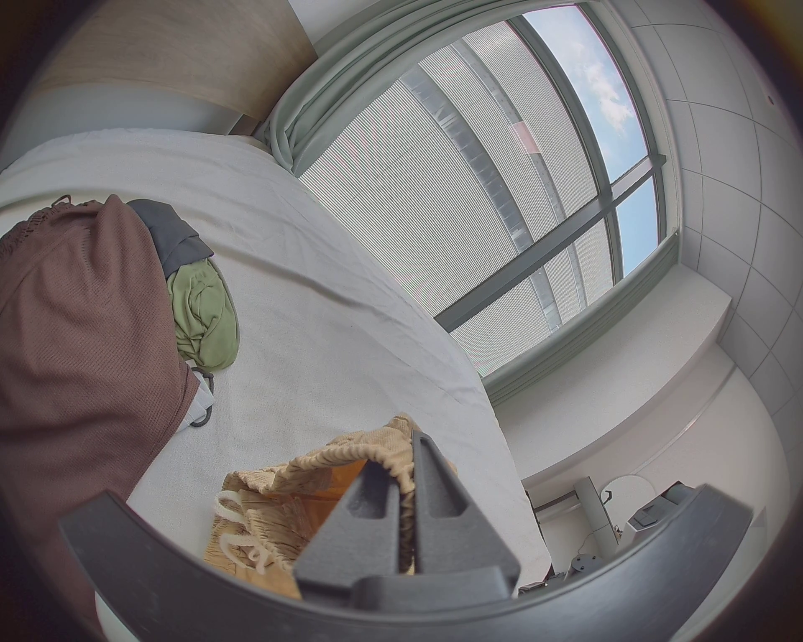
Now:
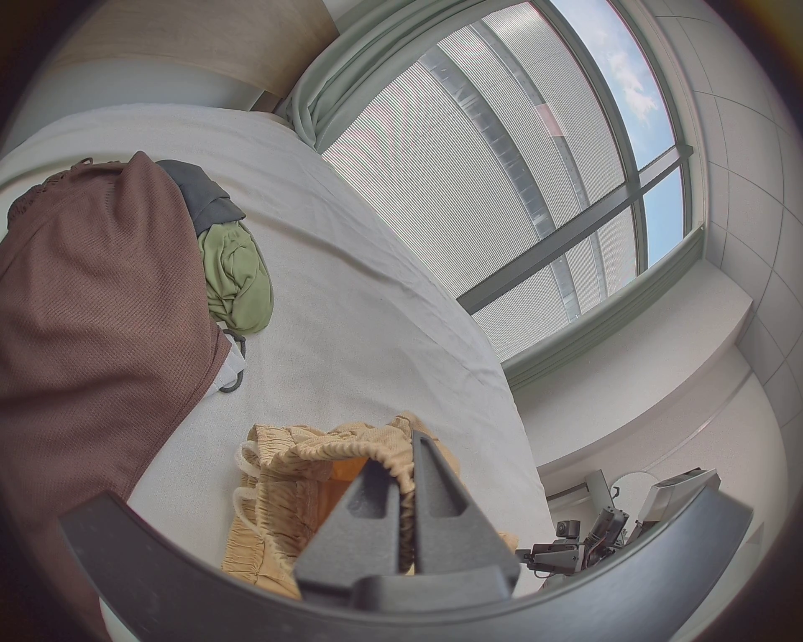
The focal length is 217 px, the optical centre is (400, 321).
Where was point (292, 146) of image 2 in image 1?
[268, 172]
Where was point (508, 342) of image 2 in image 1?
[488, 358]
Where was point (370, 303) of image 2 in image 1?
[339, 331]
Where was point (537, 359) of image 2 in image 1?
[518, 373]
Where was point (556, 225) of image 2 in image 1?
[534, 238]
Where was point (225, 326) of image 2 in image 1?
[194, 364]
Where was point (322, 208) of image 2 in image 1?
[294, 236]
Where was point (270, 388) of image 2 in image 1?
[237, 422]
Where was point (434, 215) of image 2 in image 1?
[410, 236]
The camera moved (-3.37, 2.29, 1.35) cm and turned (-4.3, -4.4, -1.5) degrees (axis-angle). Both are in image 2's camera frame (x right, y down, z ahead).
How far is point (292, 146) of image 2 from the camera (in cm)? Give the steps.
In image 1: (268, 172)
Lens distortion: too large to triangulate
Estimated depth ≈ 61.4 cm
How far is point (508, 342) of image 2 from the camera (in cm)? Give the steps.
In image 1: (488, 358)
Lens distortion: too large to triangulate
Estimated depth ≈ 170.4 cm
